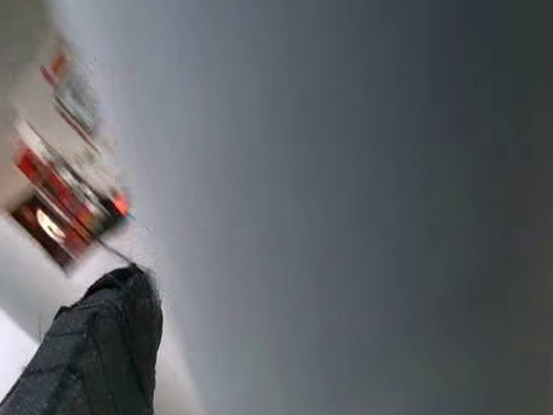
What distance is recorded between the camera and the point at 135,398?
81mm

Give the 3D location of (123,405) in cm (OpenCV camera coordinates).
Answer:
(-2.3, 2.9, 7.7)

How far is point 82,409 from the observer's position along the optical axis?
0.07m

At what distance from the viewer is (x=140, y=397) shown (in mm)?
83

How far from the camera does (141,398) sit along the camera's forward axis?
8.3 cm

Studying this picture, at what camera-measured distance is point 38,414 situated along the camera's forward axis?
6.1 centimetres

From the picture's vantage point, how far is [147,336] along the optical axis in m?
0.09

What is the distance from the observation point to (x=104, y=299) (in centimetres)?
8.5

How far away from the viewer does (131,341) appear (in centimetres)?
8.3

